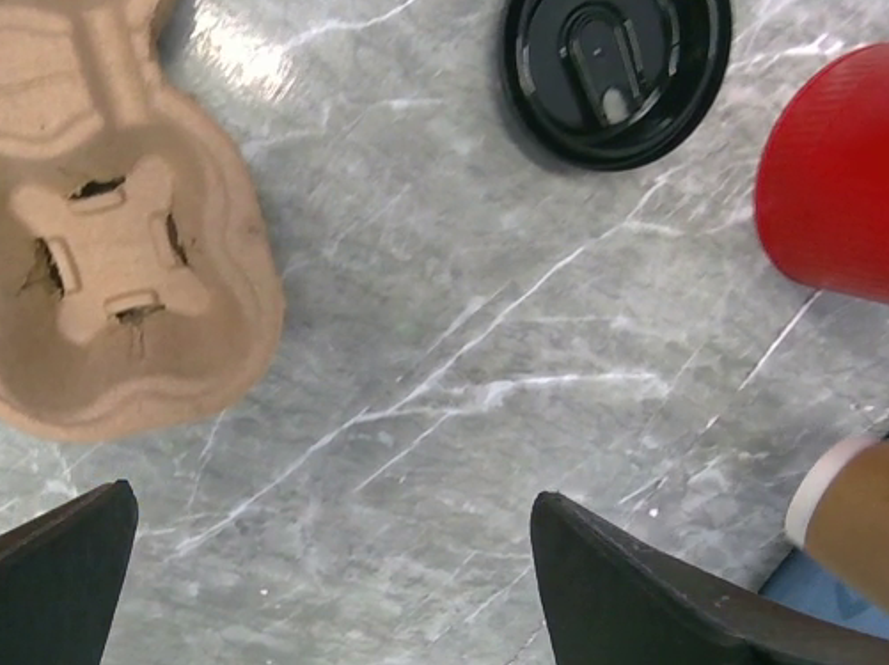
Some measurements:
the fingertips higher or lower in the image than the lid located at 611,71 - lower
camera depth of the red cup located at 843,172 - 26.8 centimeters
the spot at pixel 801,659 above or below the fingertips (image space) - below
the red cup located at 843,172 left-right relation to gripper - right
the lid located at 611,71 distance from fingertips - 22.6 centimeters
